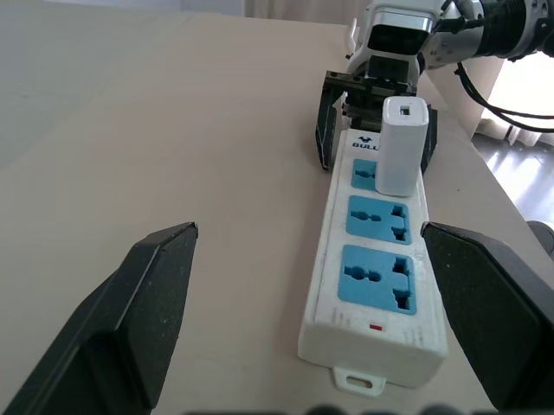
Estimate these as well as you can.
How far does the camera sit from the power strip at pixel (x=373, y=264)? 16.0 cm.
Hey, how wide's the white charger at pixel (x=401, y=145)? 2.3 cm.
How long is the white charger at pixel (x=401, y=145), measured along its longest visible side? 5.5 cm.
